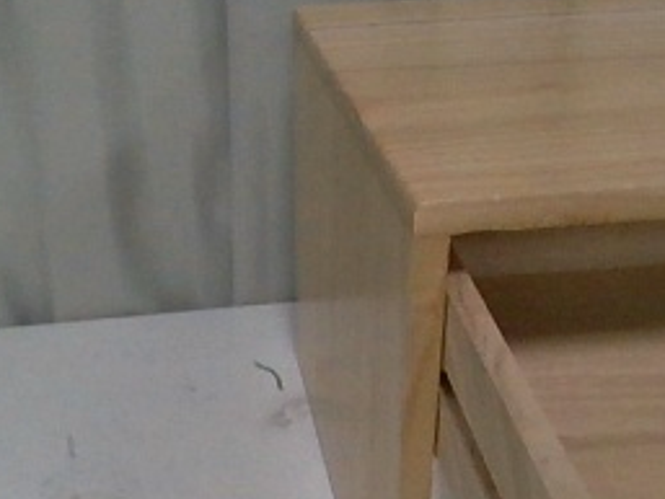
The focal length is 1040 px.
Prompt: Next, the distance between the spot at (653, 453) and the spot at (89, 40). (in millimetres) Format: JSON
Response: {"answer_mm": 370}

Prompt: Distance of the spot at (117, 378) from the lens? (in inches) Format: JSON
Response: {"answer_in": 23.4}

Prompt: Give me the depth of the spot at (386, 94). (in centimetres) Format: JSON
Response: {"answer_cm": 40.3}

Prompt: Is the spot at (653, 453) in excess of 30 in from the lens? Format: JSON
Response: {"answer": false}

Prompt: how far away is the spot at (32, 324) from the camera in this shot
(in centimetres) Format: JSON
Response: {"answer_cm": 64.7}

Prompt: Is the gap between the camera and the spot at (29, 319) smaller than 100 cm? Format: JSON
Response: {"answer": true}

